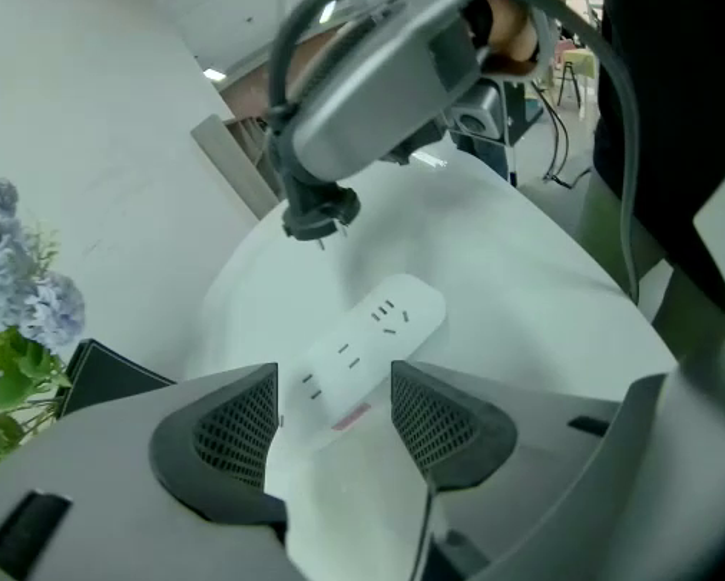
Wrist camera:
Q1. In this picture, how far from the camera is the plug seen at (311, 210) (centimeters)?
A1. 9.6 cm

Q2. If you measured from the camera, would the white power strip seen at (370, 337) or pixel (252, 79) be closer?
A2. the white power strip seen at (370, 337)

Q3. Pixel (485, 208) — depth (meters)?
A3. 0.204 m

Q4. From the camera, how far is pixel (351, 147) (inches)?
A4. 2.9 in

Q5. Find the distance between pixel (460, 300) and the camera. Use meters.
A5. 0.163 m

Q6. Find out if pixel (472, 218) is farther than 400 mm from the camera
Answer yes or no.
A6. no

